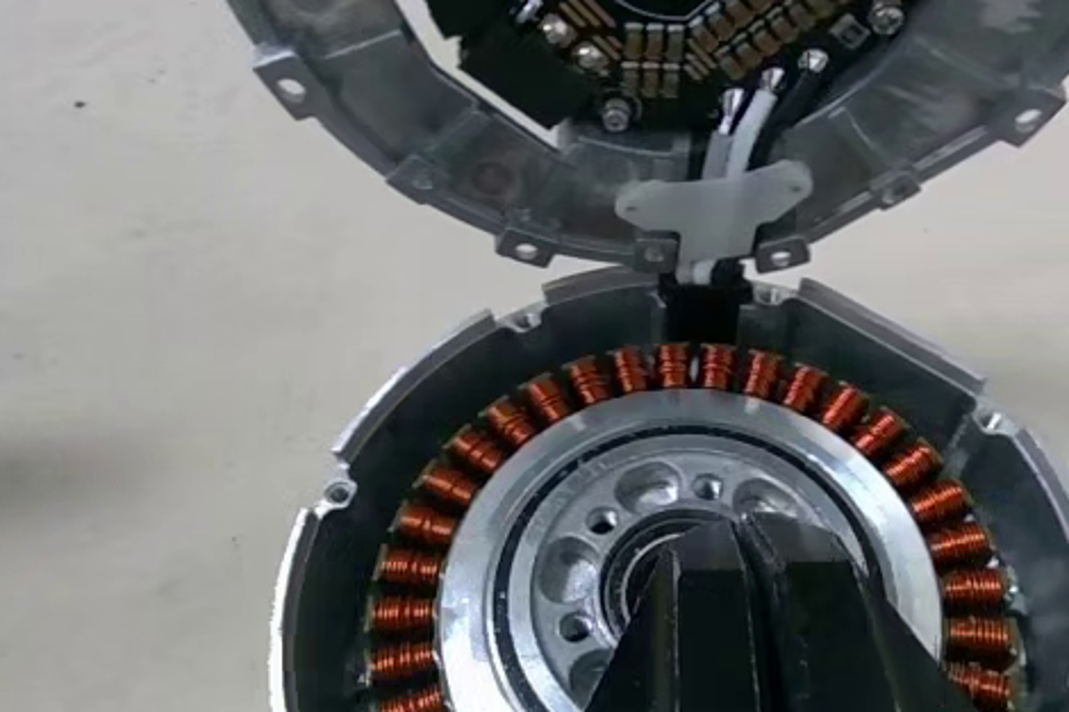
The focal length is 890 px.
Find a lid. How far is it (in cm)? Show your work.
Location: (856, 48)
Endpoints: (274, 89), (1063, 89)
Size in the image = 1063 - 274 = 789 px
Actual size ~ 8.2 cm
Distance = focal length * actual size / size in the image = 890 * 8.2 / 789 = 9.2 cm
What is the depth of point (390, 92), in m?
0.091
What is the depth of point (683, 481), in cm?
11.4
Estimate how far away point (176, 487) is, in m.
0.150
